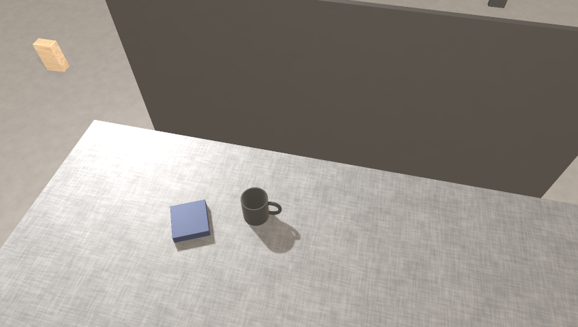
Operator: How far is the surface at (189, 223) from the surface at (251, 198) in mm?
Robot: Around 175 mm.
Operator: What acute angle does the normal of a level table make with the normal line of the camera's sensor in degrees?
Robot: Around 38°.
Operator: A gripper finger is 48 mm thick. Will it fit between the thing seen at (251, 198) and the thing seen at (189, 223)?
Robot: Yes.
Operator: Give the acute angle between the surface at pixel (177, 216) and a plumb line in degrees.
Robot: Around 90°.
